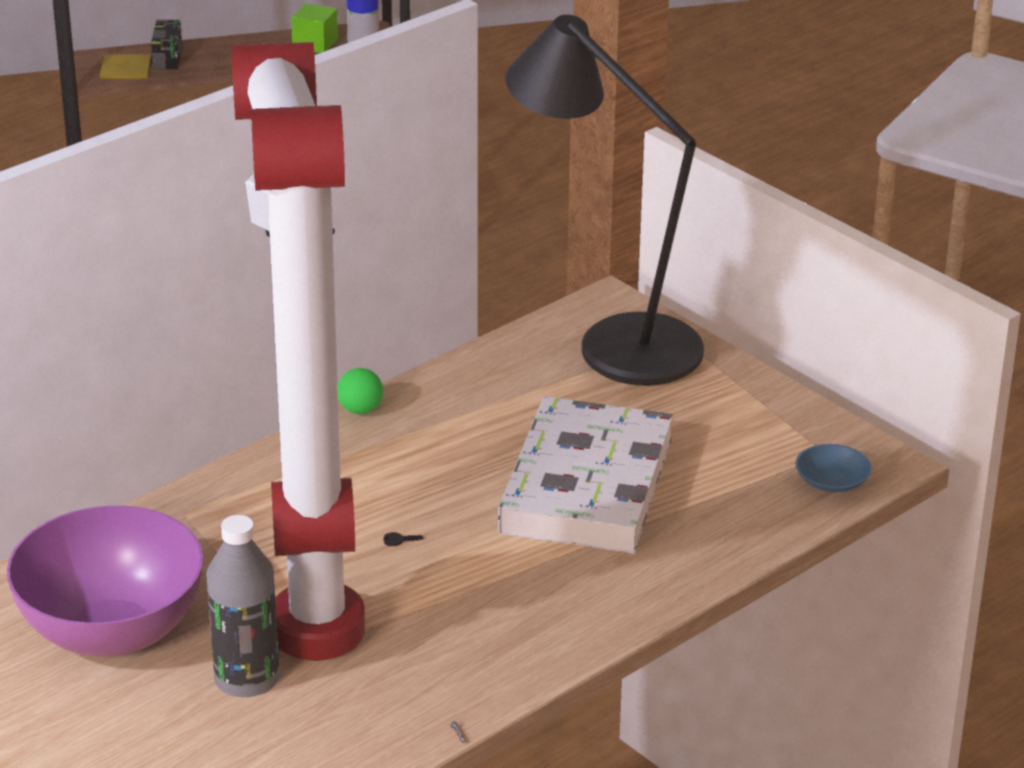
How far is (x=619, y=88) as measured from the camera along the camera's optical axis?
12.976 feet

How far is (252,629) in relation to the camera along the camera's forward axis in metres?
2.520

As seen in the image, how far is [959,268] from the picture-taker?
15.748 ft

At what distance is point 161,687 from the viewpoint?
257.6 cm

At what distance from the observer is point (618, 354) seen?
3057 millimetres

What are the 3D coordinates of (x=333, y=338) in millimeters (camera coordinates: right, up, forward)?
(-168, 43, 2421)

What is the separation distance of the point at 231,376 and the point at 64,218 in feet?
1.247

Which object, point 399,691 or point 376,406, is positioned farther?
point 376,406

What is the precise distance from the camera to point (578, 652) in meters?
2.627

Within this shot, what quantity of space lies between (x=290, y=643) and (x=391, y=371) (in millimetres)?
899

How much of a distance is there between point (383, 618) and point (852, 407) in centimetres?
71.4

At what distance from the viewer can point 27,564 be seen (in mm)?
2647

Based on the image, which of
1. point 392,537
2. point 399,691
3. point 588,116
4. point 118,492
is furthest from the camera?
point 588,116

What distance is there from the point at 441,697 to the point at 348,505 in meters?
0.216

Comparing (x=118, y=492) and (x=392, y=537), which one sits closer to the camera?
(x=392, y=537)

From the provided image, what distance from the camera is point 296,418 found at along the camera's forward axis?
8.057ft

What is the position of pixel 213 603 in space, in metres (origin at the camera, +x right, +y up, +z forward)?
(-0.291, -0.214, 2.514)

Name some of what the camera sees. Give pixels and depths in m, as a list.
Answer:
- key (399, 538): 2.777 m
- bottle (242, 613): 2.506 m
